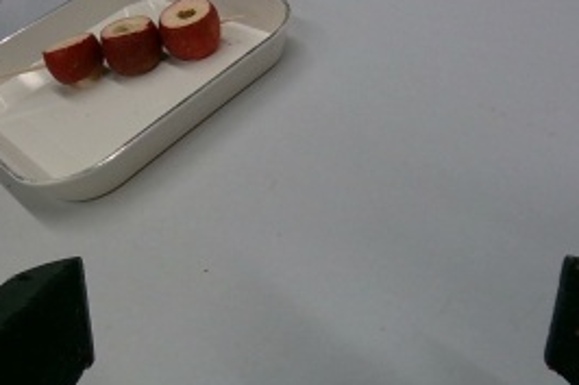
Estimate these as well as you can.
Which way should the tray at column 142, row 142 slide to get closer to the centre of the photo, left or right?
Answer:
Right.
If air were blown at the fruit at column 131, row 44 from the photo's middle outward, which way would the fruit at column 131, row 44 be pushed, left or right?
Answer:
Left.
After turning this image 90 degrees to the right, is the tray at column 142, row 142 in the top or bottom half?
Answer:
Top.
